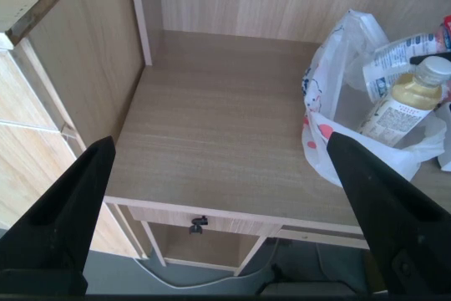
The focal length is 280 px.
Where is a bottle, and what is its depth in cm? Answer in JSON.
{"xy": [412, 99], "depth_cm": 39.0}
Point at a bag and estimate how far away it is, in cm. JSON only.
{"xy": [338, 104], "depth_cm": 54.8}
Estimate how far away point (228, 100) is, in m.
0.56
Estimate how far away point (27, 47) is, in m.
0.28
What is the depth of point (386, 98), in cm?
42.0
